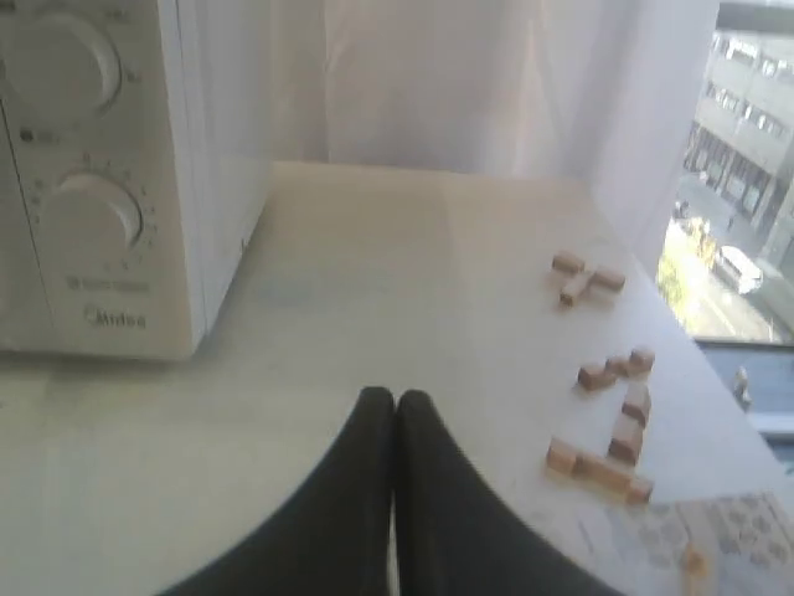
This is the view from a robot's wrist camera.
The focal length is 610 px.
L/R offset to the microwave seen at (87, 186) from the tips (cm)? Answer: Around 15.6 cm to the left.
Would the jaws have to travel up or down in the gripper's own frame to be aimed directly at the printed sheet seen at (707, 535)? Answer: Shift down.
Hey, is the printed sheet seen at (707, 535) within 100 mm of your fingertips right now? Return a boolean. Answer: false
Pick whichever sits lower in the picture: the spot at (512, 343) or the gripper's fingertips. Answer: The gripper's fingertips are lower in the picture.
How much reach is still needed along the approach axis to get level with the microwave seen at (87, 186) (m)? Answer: About 0.214 m, forward only.
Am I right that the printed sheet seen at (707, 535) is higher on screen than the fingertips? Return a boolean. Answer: False.
